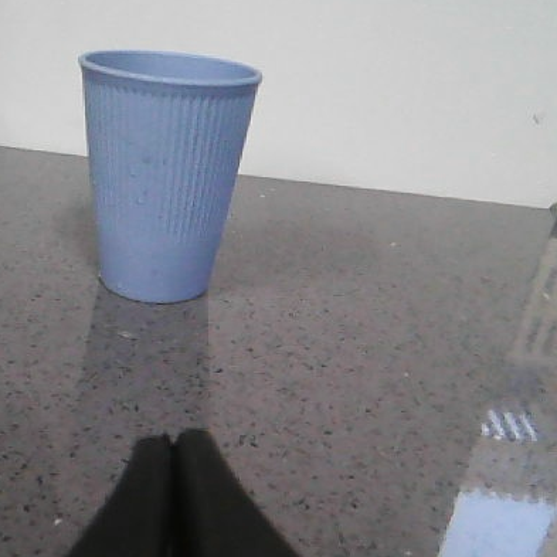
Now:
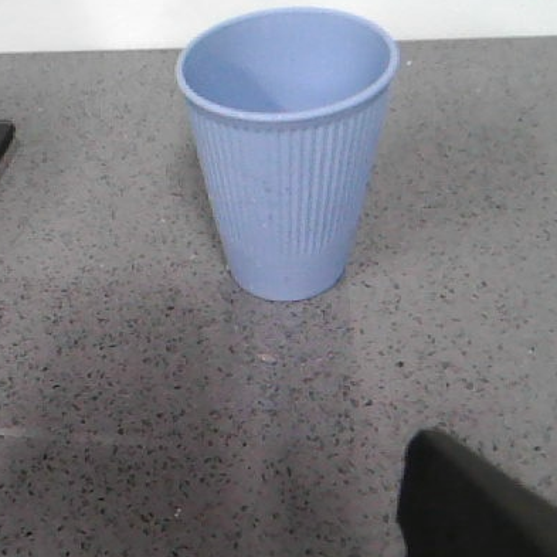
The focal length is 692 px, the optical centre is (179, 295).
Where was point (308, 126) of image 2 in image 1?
[188, 95]
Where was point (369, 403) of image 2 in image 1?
[219, 370]
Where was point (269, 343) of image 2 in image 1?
[131, 326]
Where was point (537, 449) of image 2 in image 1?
[368, 411]
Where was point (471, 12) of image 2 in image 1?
[323, 161]
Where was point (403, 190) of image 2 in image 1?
[262, 253]
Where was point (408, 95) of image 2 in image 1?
[271, 204]
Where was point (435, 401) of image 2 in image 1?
[279, 375]
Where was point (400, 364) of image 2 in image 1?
[250, 350]
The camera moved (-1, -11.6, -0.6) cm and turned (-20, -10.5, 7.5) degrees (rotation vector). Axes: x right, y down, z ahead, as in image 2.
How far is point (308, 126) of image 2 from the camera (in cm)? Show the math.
In image 1: (188, 95)
Lens distortion: small
With the camera's turn undone = (188, 95) rotated by (20, 10.5, -7.5) degrees = (281, -225)
Disparity in y = -225 - 126 = -351 px
Pixels from centre = -225 - 295 = -520 px
Depth = (focal length · move down - pixels from centre · move ahead) / disparity = (692 · (-11.6) - (-520) · (-0.6)) / (-351) = (-8027.2 - 312) / (-351) = -8339.2 / (-351) = 23.8 cm
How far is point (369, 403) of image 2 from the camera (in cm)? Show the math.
In image 1: (219, 370)
Lens distortion: small
With the camera's turn undone = (219, 370) rotated by (20, 10.5, -7.5) degrees = (346, 108)
Disparity in y = 108 - 403 = -295 px
Pixels from centre = 108 - 295 = -187 px
Depth = (focal length · move down - pixels from centre · move ahead) / disparity = (692 · (-11.6) - (-187) · (-0.6)) / (-295) = (-8027.2 - 112.2) / (-295) = -8139.4 / (-295) = 27.6 cm
